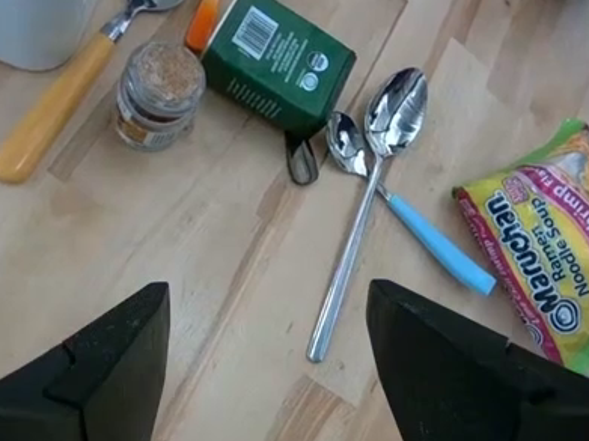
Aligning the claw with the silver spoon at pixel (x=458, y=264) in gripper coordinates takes 5.5 in to the right and 3.2 in down.
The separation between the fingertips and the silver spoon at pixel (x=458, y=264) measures 9.8 in.
